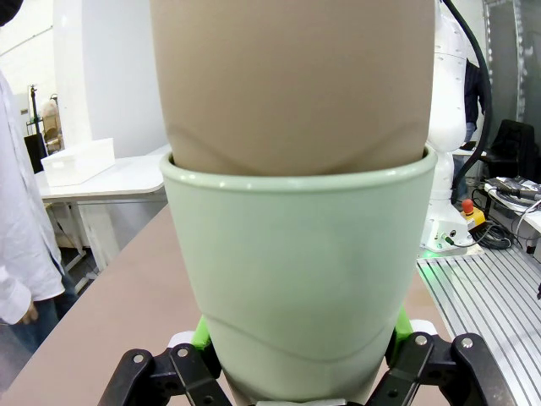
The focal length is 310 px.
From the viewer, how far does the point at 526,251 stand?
0.722 metres

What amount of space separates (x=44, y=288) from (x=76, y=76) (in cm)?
151.2

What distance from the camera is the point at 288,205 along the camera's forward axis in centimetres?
5.6

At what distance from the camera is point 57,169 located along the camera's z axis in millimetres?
1206

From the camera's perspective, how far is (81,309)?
433 mm

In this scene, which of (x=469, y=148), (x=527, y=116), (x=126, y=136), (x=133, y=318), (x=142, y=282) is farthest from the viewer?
(x=527, y=116)

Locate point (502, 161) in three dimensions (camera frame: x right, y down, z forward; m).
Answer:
(2.024, -0.414, 2.123)

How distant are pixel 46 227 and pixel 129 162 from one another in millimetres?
954

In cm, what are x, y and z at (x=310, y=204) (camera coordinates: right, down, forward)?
(0.7, -0.1, 5.5)

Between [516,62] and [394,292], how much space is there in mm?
3930

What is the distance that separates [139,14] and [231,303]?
2.686 meters

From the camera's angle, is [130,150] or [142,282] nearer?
[142,282]

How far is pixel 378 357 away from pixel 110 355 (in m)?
0.393

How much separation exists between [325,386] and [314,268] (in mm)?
50

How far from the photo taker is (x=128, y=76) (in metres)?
1.977

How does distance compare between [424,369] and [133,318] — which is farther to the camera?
[133,318]

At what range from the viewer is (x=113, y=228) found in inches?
70.24

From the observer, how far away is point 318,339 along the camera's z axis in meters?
0.074

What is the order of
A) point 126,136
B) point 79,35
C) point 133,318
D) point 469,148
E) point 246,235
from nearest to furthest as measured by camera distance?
point 246,235 < point 133,318 < point 79,35 < point 469,148 < point 126,136

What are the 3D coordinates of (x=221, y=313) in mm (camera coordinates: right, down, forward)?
(-13, 28, 78)

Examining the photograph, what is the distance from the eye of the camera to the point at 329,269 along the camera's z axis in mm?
63

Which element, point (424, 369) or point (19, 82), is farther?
point (19, 82)

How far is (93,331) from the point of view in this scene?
0.386 m
